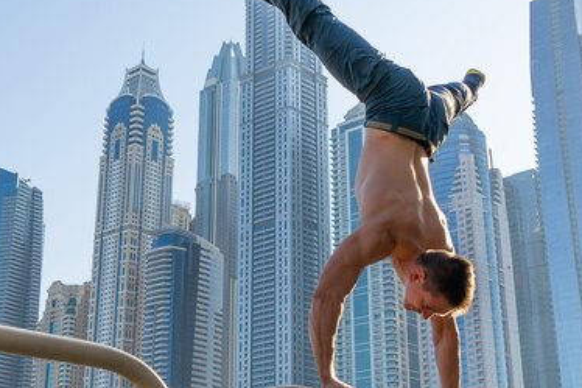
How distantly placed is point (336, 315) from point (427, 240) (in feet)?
2.20

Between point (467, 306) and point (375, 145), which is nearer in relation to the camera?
point (467, 306)

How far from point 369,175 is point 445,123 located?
0.79 metres

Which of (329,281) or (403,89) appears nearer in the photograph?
(329,281)

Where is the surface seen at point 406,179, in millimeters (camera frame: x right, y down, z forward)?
(571, -69, 4649)

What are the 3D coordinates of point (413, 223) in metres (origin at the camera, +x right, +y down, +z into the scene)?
(0.58, 0.14, 4.45)

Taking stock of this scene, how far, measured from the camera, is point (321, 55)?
5.30m

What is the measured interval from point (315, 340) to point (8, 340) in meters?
1.94

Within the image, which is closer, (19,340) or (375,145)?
(19,340)

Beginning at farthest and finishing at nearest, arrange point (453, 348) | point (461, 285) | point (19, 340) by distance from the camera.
point (453, 348), point (461, 285), point (19, 340)

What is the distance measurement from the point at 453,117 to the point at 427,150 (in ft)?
2.36

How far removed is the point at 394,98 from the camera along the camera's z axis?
16.3 ft

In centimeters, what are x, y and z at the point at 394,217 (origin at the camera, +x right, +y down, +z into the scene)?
(48, 11, 441)

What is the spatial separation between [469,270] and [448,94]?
183cm

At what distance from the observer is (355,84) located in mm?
5110

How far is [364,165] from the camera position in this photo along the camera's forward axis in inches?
189

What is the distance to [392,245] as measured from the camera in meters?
4.43

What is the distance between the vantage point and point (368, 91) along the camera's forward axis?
5052 mm

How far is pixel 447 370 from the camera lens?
4.69 metres

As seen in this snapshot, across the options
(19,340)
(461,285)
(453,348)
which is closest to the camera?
(19,340)

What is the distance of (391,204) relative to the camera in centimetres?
447

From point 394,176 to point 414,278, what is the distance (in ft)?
2.26

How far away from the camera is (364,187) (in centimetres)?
466
